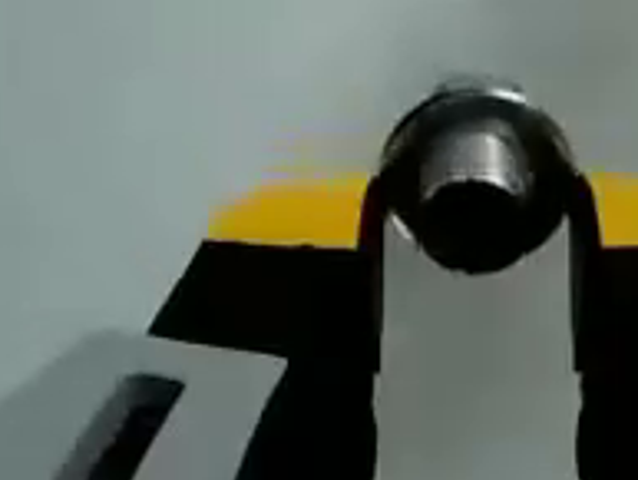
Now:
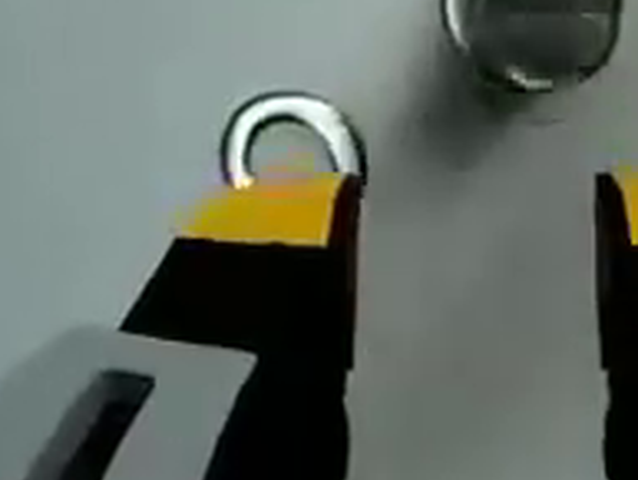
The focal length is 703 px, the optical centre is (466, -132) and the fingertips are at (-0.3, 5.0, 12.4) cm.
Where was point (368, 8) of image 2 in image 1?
[333, 86]
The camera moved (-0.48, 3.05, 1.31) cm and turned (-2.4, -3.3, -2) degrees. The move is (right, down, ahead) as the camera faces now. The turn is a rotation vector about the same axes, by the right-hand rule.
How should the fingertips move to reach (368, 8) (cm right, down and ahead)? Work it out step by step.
Match in image 1: (333, 86)
Lens distortion: too large to triangulate
Depth by eye ≈ 15.7 cm
Right of the camera = (x - centre x) · depth / focal length = (368 - 466) · 15.7 / 703 = -2.2 cm
Down from the camera = (y - centre y) · depth / focal length = (8 - (-132)) · 15.7 / 703 = 3.1 cm
From the fingertips = (right, down, depth) - fingertips = (-2.2, 3.1, 15.7) - (-0.3, 5.0, 12.4) = (-1.9, -1.9, 3.3) cm
Between the fingers? no
